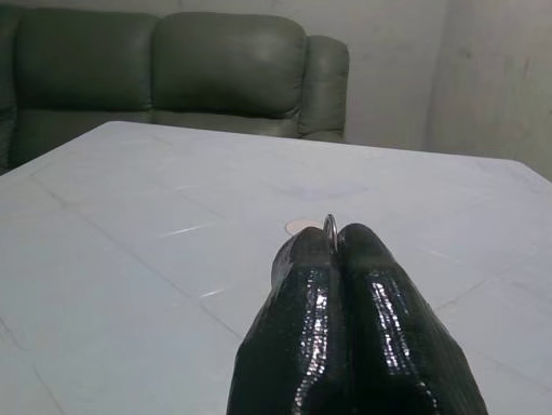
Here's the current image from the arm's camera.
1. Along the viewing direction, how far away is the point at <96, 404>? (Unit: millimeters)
roughly 225 mm
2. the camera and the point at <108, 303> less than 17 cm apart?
no
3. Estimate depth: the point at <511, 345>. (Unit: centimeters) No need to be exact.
roughly 29 cm
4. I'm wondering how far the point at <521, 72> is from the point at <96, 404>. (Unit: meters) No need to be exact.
roughly 1.19 m
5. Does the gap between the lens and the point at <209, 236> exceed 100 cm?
no
